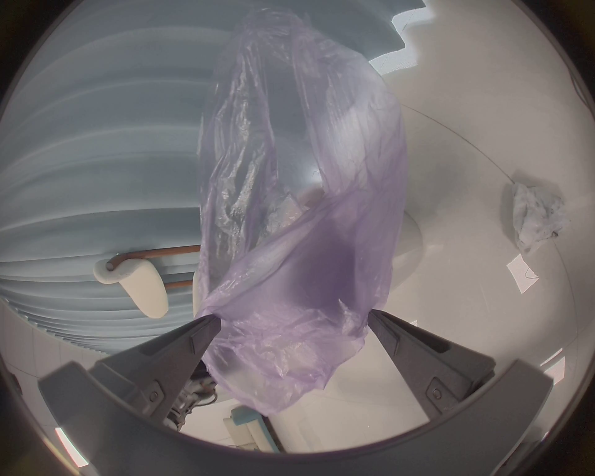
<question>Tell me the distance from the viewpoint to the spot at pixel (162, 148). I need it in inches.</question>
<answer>Roughly 11.8 inches from the viewpoint.</answer>
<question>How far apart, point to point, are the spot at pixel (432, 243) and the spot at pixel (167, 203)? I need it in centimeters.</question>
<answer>62.5 centimeters</answer>
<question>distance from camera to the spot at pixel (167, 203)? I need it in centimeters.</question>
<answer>Depth: 34.8 centimeters.</answer>
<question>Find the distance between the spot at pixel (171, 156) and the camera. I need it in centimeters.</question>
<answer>It's roughly 32.5 centimeters from the lens.</answer>
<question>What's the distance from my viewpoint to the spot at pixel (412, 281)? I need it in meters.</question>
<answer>0.303 meters.</answer>
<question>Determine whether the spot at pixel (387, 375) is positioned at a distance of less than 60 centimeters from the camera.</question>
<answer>yes</answer>
